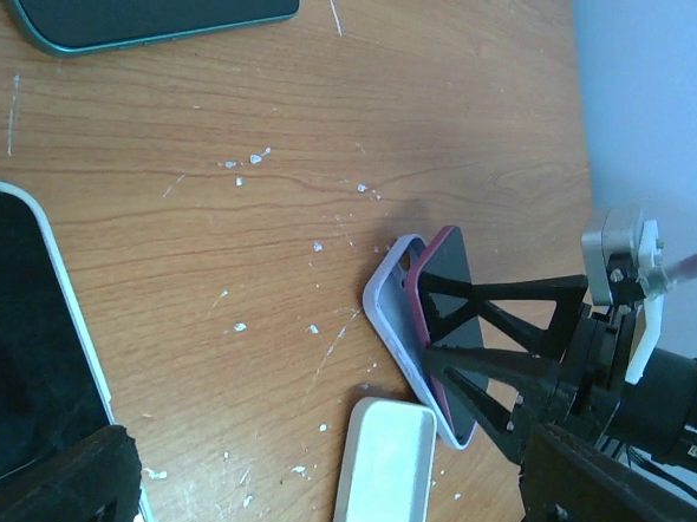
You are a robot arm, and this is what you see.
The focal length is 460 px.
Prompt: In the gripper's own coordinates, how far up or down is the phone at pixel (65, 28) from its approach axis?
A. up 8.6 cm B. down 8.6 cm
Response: A

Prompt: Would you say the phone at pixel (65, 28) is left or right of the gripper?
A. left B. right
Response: A

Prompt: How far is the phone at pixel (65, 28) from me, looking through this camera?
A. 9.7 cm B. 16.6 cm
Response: B

